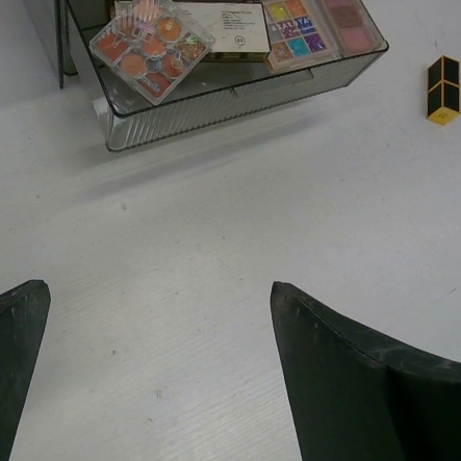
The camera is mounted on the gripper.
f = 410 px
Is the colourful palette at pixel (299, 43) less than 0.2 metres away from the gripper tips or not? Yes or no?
No
